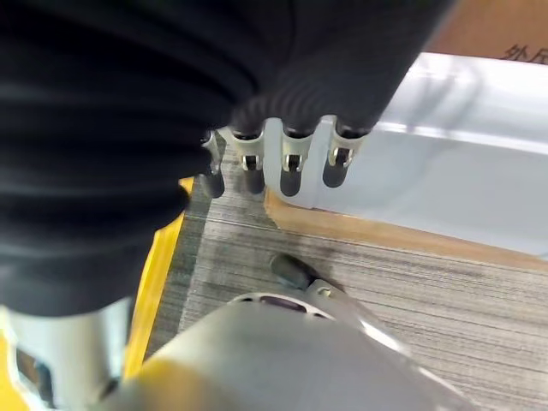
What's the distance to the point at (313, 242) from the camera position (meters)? Around 0.589 m.
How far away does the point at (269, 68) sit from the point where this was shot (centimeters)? 6.6 cm.
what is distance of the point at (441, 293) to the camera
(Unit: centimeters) The camera is 54.0 cm from the point at (441, 293).
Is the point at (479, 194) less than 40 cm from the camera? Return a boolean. True
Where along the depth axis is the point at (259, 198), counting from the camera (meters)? Estimated at 0.625 m.
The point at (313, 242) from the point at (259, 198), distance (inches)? Estimated: 6.3 in.
